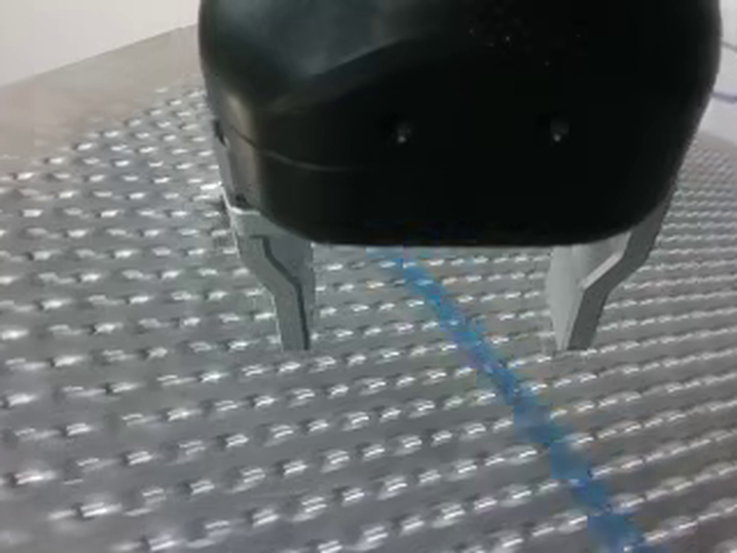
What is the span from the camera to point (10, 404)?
20.5 cm

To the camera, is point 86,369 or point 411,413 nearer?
point 86,369

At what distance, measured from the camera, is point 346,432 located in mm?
231

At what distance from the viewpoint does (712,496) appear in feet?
0.847

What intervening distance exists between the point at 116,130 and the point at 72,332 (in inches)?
6.01

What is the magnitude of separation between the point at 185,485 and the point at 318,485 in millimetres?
39

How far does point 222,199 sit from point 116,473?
162mm

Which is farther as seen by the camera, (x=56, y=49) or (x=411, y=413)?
(x=56, y=49)

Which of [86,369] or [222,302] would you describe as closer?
[86,369]

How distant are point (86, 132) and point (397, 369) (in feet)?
0.642

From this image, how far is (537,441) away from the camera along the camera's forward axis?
25.5cm

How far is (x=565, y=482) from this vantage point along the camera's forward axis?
241 millimetres

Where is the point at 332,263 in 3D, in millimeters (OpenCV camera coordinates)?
(-16, -6, 311)

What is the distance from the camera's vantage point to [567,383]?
28.9 centimetres

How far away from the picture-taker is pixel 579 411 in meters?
0.278

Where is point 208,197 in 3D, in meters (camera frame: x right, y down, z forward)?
(-0.074, -0.037, 0.326)

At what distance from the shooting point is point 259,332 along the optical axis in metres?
0.259

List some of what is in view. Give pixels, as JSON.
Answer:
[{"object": "blue cable", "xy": [503, 381]}]
